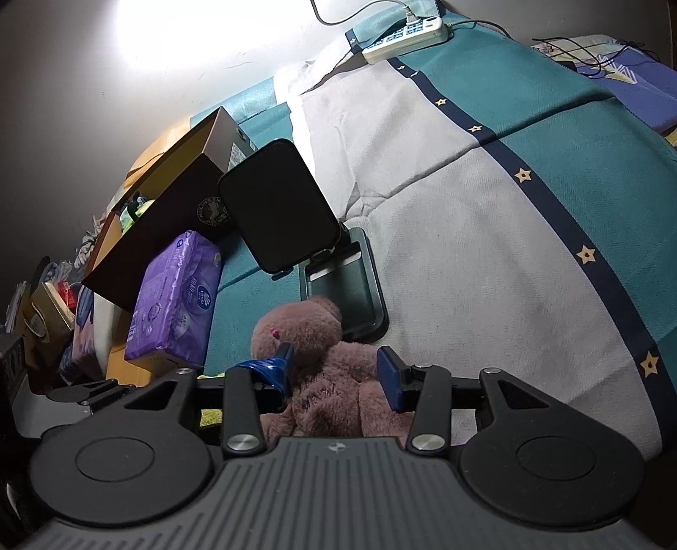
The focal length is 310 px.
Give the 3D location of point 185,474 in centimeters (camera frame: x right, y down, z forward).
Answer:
(-2.7, 3.6, 4.3)

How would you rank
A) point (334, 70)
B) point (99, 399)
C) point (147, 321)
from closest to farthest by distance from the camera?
1. point (99, 399)
2. point (147, 321)
3. point (334, 70)

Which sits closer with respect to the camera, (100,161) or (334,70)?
(334,70)

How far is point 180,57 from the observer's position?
536 millimetres

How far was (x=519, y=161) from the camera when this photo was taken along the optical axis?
0.232 meters

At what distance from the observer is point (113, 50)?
465mm

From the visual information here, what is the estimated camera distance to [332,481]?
0.046 m

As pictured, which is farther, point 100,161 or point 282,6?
point 100,161

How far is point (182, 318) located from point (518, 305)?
30.0 centimetres

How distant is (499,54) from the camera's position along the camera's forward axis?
332 millimetres

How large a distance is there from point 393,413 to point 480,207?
0.562 feet

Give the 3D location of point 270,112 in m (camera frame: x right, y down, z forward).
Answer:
(-0.137, -0.326, 0.566)

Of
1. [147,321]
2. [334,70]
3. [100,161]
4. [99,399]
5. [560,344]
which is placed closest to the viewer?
[560,344]

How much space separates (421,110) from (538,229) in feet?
0.757

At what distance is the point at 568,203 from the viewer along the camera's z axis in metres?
0.191

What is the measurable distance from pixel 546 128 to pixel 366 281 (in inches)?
9.18

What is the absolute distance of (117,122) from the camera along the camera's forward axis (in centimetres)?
61.9

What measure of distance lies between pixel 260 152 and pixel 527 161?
0.221 m

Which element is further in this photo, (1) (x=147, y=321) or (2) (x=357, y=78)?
(2) (x=357, y=78)

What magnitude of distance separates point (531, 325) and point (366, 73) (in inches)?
19.63

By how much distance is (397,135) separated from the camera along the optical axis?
1.108ft

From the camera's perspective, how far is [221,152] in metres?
0.365

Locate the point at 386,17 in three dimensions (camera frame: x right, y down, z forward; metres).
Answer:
(0.100, -0.537, 0.492)
